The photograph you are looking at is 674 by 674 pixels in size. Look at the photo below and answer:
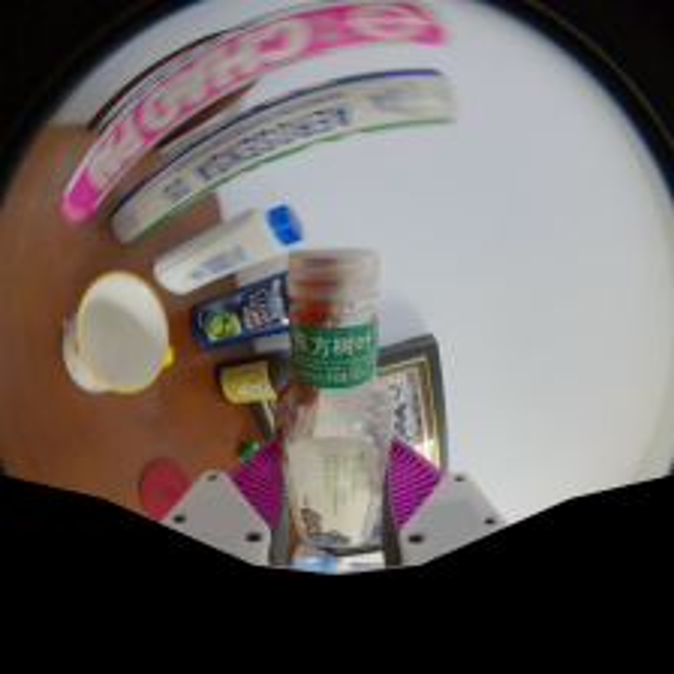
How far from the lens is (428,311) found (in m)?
0.458

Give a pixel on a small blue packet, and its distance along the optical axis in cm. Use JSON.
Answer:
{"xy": [248, 311], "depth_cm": 32.2}

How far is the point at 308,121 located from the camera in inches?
6.11

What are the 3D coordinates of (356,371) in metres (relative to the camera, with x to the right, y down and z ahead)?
(0.007, 0.013, 0.097)

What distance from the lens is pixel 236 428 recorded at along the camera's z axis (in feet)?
1.294

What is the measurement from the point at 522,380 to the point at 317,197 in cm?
55.8

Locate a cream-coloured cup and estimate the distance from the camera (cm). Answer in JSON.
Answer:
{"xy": [118, 332], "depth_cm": 18.8}

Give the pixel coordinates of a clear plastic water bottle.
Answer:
(335, 407)

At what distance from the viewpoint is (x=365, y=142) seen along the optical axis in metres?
0.392

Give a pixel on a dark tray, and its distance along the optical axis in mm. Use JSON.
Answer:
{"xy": [413, 374], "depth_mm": 442}

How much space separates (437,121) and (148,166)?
39.8 centimetres

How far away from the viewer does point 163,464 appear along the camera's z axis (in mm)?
231

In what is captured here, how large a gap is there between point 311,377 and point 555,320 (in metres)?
0.573

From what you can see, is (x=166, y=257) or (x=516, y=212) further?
(x=516, y=212)

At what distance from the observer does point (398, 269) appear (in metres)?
0.447

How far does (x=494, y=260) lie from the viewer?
41.4 centimetres

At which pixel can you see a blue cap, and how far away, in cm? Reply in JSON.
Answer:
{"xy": [284, 224], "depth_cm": 26.1}

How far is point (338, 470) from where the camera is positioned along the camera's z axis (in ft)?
0.315

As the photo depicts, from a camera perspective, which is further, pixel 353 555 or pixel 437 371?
pixel 353 555

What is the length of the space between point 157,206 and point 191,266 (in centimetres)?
9.4

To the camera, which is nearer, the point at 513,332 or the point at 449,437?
the point at 513,332

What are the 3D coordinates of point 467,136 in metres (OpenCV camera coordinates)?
(0.256, -0.394, 0.353)
